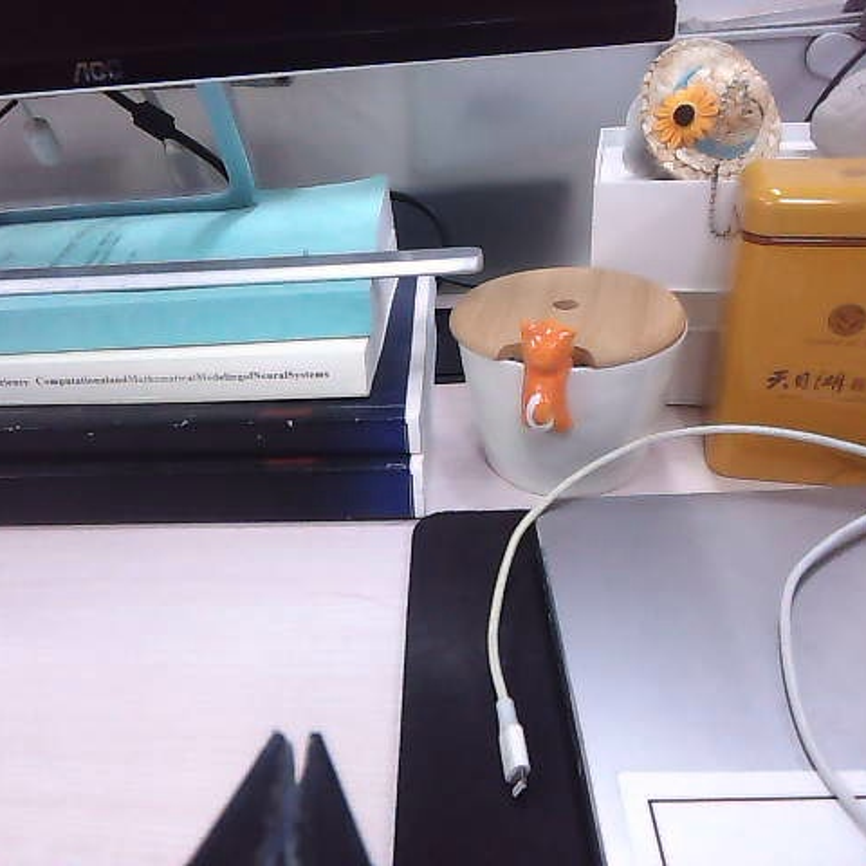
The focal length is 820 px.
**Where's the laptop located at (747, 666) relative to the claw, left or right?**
right

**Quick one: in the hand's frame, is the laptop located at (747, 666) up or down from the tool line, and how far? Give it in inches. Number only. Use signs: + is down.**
4.6

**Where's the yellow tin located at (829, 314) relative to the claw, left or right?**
right

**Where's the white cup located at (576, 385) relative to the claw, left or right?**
right

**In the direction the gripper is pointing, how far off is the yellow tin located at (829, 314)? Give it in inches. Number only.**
10.0

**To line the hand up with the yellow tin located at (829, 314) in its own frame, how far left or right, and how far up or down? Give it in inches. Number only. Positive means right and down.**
(7.4, 2.1)

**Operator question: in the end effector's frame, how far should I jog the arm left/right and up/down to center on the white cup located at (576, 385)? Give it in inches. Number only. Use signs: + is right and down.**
(3.3, 3.1)

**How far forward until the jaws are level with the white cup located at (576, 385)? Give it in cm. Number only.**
23.7

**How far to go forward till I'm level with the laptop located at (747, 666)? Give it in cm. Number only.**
12.3

